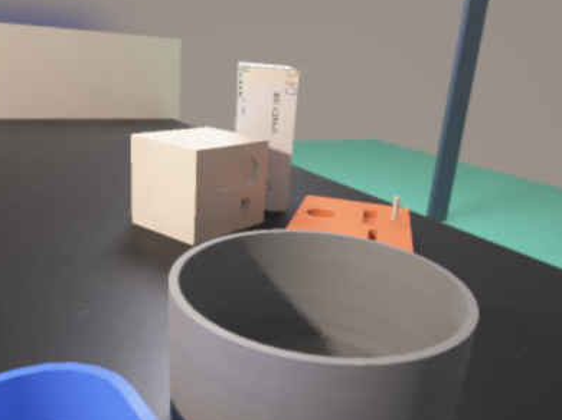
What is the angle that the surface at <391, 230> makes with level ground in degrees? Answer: approx. 0°
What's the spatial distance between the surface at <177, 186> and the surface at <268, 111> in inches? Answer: approx. 5 inches
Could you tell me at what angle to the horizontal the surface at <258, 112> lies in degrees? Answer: approx. 90°
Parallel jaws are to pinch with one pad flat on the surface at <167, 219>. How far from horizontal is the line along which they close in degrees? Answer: approx. 0°
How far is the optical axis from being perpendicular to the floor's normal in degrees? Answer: approx. 17°
